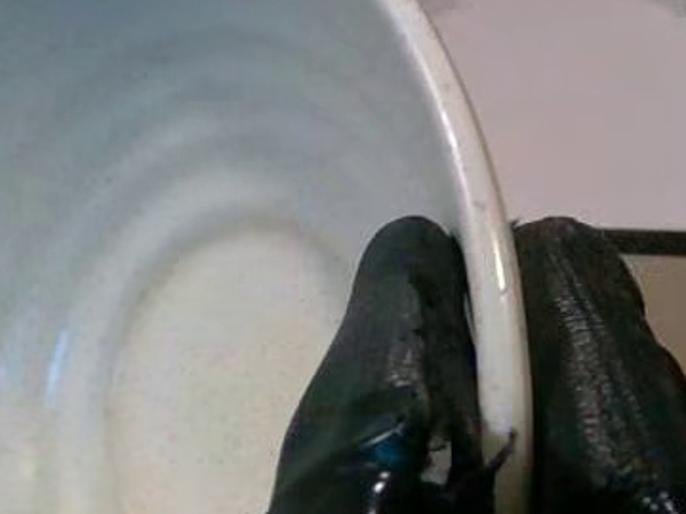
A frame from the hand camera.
### How far is it from the spot at pixel (140, 94) over to the spot at pixel (385, 364)? Use inches. Round it. Leave out the unit.
4

### Figure out the depth difference between the spot at pixel (115, 383) and the closer spot at pixel (547, 227)
Use inches. Round it. Leave out the unit.
3

### please estimate depth for the spot at pixel (140, 94)
Use inches. Round it. Leave out the unit.
6

